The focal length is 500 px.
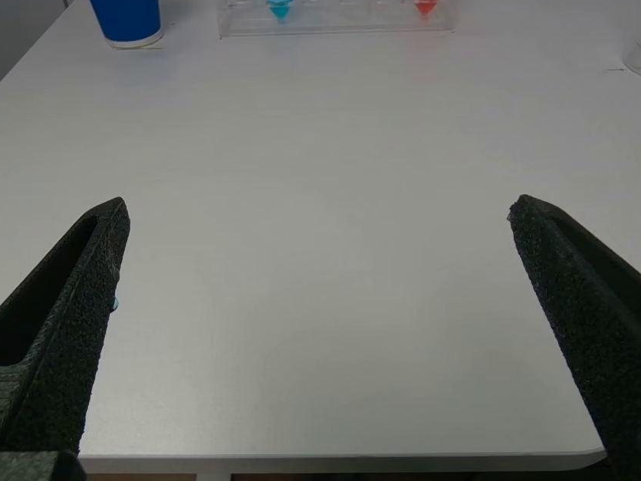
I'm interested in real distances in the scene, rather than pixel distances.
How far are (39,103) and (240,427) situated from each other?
0.34 metres

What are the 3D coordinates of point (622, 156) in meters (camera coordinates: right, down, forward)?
(0.206, -0.058, 0.350)

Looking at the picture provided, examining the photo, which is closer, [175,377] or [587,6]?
[175,377]

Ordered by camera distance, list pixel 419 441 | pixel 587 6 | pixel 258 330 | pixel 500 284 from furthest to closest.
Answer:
1. pixel 587 6
2. pixel 500 284
3. pixel 258 330
4. pixel 419 441

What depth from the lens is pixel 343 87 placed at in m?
0.42

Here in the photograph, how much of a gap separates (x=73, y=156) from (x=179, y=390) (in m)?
0.21

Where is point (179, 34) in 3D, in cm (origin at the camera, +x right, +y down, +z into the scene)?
(-14.8, -21.7, 50.2)

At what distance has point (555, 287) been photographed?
0.11 m

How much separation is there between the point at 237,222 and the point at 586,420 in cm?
20.3

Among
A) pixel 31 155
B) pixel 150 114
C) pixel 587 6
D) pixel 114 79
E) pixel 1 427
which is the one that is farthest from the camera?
pixel 587 6

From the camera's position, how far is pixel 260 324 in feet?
0.82

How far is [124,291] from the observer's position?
0.27 metres

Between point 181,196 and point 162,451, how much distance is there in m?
0.17

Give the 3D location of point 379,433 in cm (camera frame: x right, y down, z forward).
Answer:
(2.4, 8.2, 21.4)

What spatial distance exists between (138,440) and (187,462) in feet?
0.08

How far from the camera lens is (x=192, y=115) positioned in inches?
15.28

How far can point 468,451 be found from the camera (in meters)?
0.21

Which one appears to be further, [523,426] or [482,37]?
[482,37]

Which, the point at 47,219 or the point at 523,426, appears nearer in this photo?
the point at 523,426

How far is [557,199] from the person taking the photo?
320 millimetres

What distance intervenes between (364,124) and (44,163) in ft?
0.78

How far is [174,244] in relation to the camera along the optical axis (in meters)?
0.29

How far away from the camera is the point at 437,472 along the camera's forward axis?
0.712 feet
